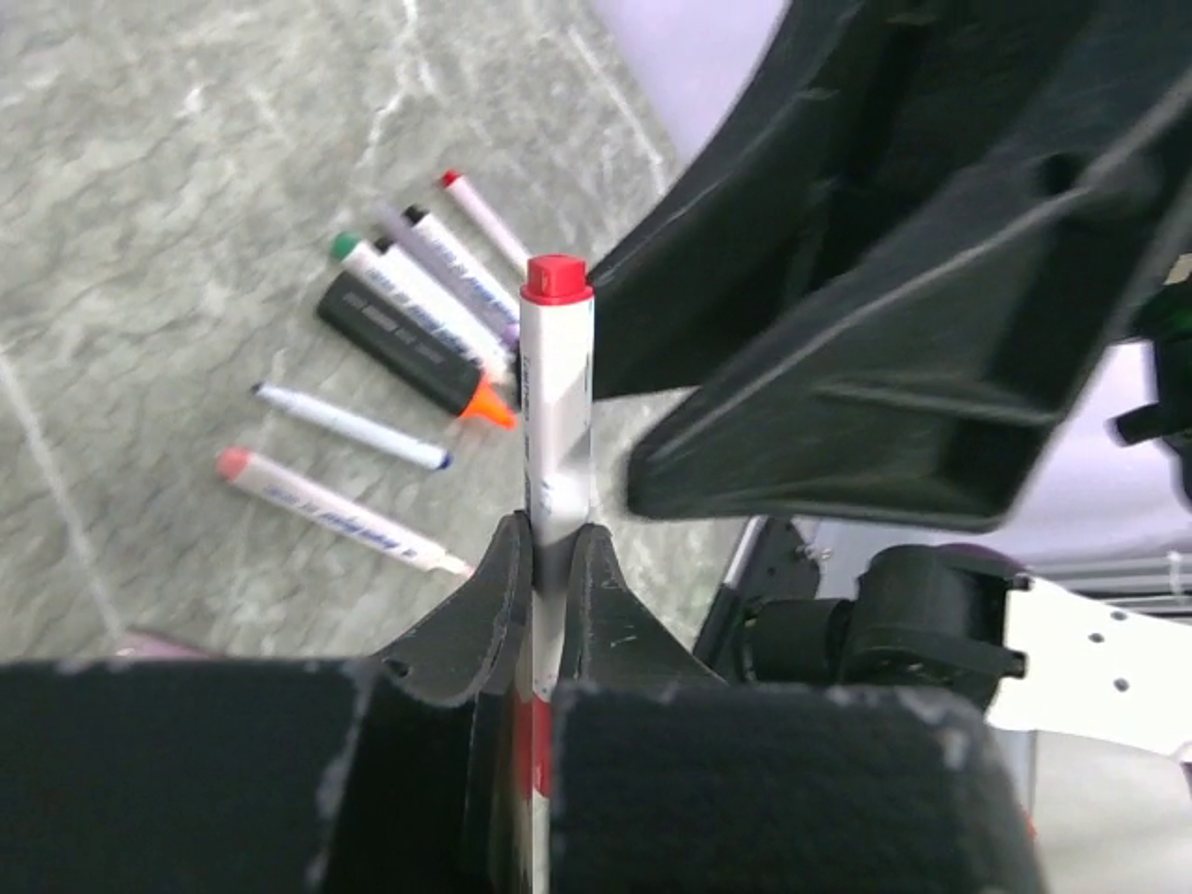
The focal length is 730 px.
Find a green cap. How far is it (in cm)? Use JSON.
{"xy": [345, 243], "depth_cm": 30.1}
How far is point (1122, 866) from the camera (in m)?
1.006
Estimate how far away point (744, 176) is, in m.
0.143
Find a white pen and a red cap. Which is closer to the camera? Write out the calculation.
White pen: at (300, 405), depth ≈ 27.7 cm
Red cap: at (555, 278), depth ≈ 11.6 cm
Depths: 11.6 < 27.7
Answer: red cap
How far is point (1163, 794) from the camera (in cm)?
90.0
